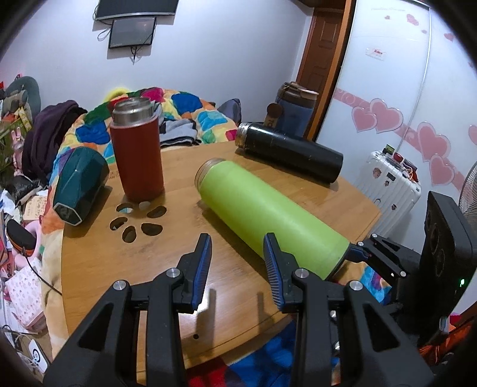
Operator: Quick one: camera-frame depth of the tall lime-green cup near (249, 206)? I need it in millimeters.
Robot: around 175 mm
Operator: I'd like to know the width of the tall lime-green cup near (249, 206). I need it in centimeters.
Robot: around 6.0 cm
